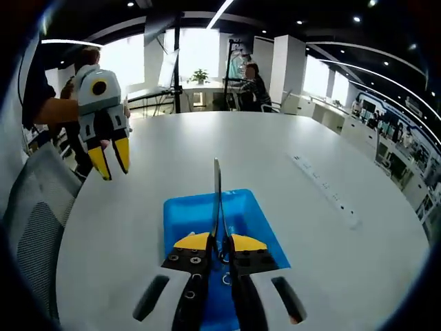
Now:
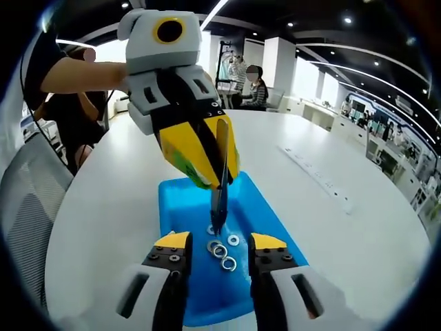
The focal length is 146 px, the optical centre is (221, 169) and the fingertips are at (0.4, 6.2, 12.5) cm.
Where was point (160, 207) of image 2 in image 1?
[164, 222]
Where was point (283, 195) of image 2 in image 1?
[287, 209]
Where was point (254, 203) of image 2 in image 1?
[255, 219]
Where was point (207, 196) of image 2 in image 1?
[210, 212]
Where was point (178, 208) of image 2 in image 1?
[183, 223]
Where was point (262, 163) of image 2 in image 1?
[268, 174]
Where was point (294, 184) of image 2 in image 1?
[300, 197]
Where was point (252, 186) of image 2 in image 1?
[254, 202]
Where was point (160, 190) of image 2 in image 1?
[166, 207]
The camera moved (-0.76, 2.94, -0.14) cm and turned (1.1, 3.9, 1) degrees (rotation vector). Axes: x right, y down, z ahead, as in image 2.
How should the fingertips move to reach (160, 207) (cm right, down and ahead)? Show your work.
Same point in image 1: (164, 222)
Lens distortion: too large to triangulate
Depth ≈ 14.6 cm
Right of the camera ≈ -6.7 cm
Down from the camera ≈ 4.1 cm
Offset = (right, down, depth) − fingertips = (-6.7, 4.1, 14.6) − (0.4, 6.2, 12.5) = (-7.1, -2.1, 2.1) cm
If I closed now, would that point be between the fingertips? no
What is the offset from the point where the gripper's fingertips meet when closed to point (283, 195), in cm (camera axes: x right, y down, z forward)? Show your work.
Same point in image 1: (287, 209)
Lens distortion: too large to triangulate
Depth ≈ 25.1 cm
Right of the camera ≈ 11.5 cm
Down from the camera ≈ 4.8 cm
Offset = (right, down, depth) − fingertips = (11.5, 4.8, 25.1) − (0.4, 6.2, 12.5) = (11.1, -1.4, 12.6) cm
If I closed now, would that point be between the fingertips? no
